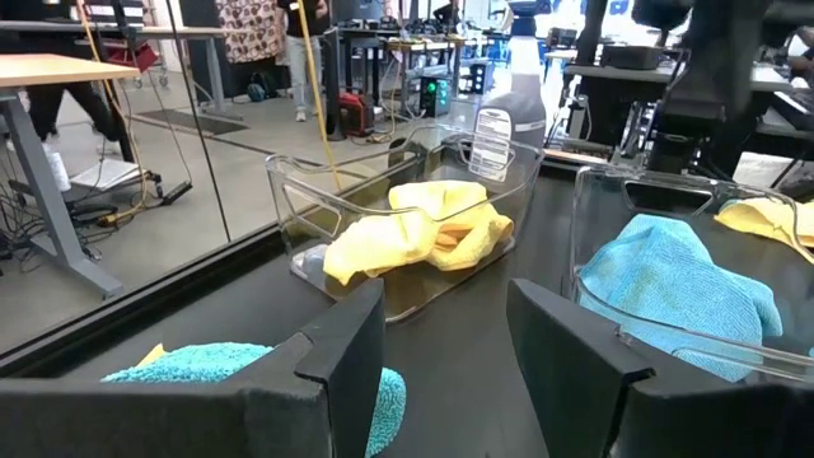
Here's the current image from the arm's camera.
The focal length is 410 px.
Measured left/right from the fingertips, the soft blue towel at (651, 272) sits 154 mm to the right.
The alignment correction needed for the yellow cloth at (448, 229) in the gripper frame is 25 mm to the right and 77 mm down.
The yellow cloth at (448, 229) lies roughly 290 mm from the fingertips.
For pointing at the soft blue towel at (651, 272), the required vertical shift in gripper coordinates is down.
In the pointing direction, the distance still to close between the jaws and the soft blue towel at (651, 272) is 158 mm.
